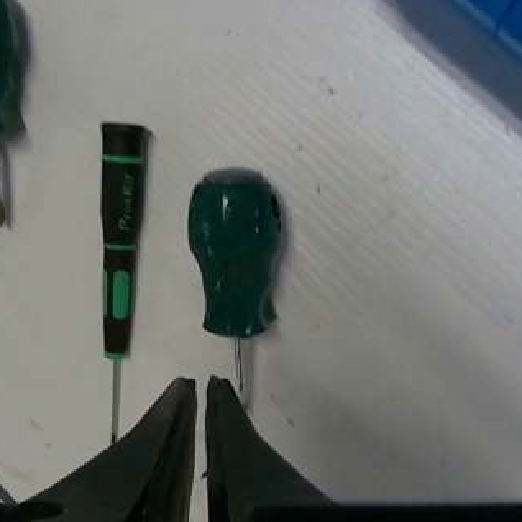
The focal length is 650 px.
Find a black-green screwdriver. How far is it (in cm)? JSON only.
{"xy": [123, 160], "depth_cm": 24.7}
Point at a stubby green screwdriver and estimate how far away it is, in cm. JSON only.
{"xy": [233, 212], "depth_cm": 22.1}
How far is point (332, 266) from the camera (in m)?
0.242
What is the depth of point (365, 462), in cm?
25.5
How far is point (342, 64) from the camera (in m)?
0.225
